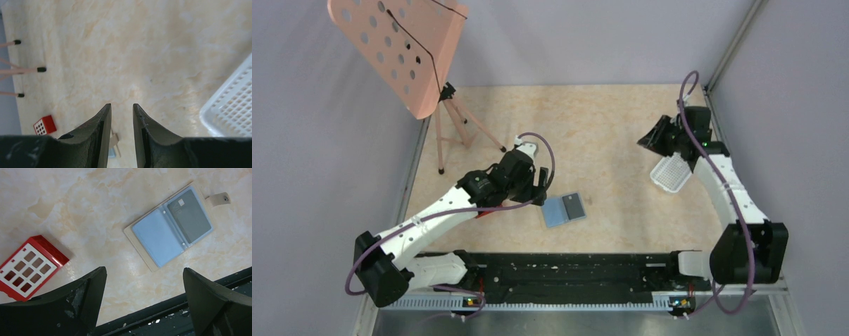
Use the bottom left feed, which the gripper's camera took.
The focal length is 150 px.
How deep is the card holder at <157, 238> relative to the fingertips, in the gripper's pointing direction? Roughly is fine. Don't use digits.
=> Five inches
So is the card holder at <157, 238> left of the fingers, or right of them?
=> Right
